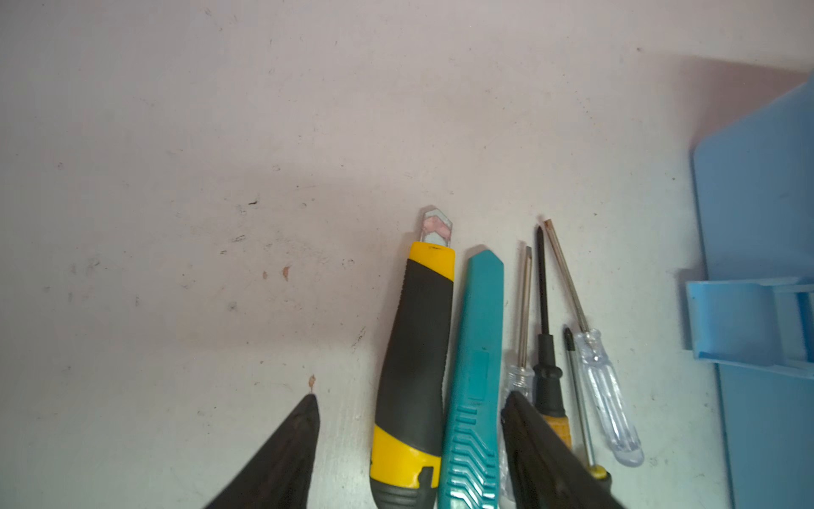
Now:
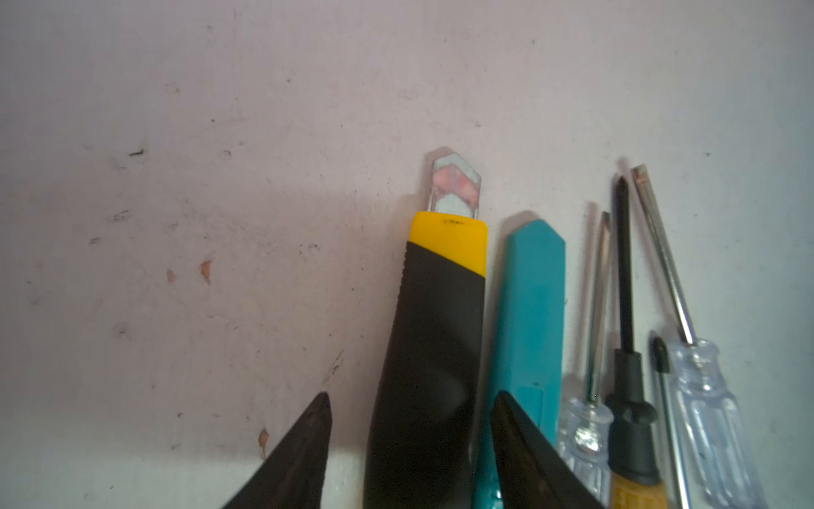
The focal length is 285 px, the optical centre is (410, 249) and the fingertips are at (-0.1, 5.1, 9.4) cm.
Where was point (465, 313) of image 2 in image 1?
[442, 306]
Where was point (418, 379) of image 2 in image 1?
[411, 341]
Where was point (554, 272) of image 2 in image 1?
[497, 283]
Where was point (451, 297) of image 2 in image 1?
[433, 294]
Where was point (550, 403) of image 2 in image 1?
[494, 363]
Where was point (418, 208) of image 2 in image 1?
[414, 240]
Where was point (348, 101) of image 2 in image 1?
[375, 177]
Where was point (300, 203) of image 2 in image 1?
[344, 235]
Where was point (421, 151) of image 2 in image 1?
[417, 207]
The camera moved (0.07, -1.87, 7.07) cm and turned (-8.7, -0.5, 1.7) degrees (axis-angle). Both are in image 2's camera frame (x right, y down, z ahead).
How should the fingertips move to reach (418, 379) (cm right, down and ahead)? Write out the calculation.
Same point in image 1: (411, 341)
Lens distortion: small
Without the rotation = (411, 341) rotated by (8.7, 0.5, -1.7) degrees = (415, 295)
Disparity in y = 295 - 379 = -84 px
Pixels from centre = 295 - 249 = 46 px
Depth = (focal length * move down - pixels from centre * move ahead) / disparity = (285 * (-1.87) - 46 * 7.07) / (-84) = (-532.95 - 325.22) / (-84) = -858.17 / (-84) = 10.2 cm
Right of the camera ~ 0.3 cm
Down from the camera ~ 4.3 cm
Offset = (right, down, depth) - fingertips = (0.3, 4.3, 10.2) - (-0.1, 5.1, 9.4) = (0.4, -0.8, 0.8) cm
Is that point where the fingertips would close? maybe
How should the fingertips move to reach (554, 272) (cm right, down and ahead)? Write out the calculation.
Same point in image 1: (497, 283)
Lens distortion: small
Without the rotation = (497, 283) rotated by (8.7, 0.5, -1.7) degrees = (500, 237)
Disparity in x = 500 - 554 = -54 px
Pixels from centre = 500 - 410 = 90 px
Depth = (focal length * move right - pixels from centre * move ahead) / disparity = (285 * 0.07 - 90 * 7.07) / (-54) = (19.95 - 636.3) / (-54) = -616.35 / (-54) = 11.4 cm
Right of the camera = (x - centre x) * depth / focal length = (554 - 410) * 11.4 / 285 = 5.8 cm
Down from the camera = (y - centre y) * depth / focal length = (272 - 249) * 11.4 / 285 = 0.9 cm
Offset = (right, down, depth) - fingertips = (5.8, 0.9, 11.4) - (-0.1, 5.1, 9.4) = (5.9, -4.2, 2.0) cm
Is that point where the fingertips would close? no
